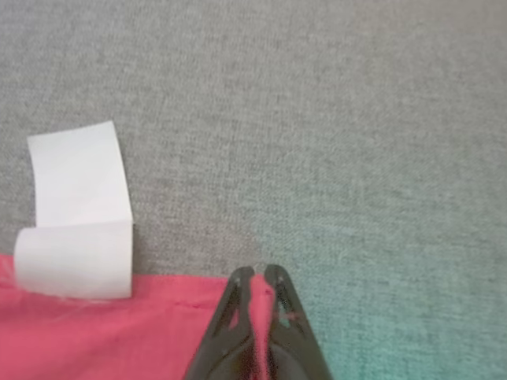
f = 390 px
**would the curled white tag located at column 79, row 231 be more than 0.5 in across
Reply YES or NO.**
YES

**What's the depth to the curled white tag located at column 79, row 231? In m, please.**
Approximately 0.102 m.

